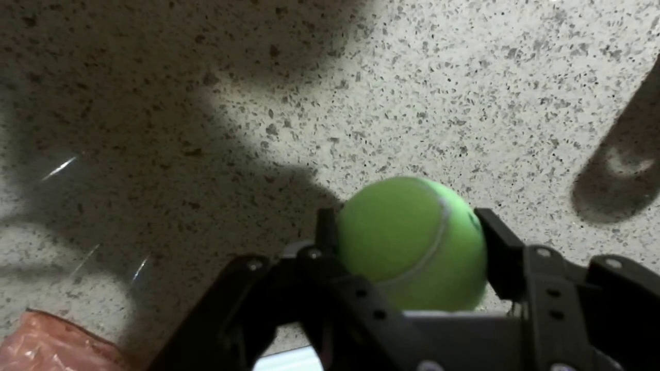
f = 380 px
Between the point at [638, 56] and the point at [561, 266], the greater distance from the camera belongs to the point at [638, 56].
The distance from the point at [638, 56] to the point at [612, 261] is 25.8 centimetres.
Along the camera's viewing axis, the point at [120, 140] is 30.5 centimetres out.
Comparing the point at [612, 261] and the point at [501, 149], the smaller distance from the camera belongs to the point at [612, 261].
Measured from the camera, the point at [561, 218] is 35.7 centimetres away.
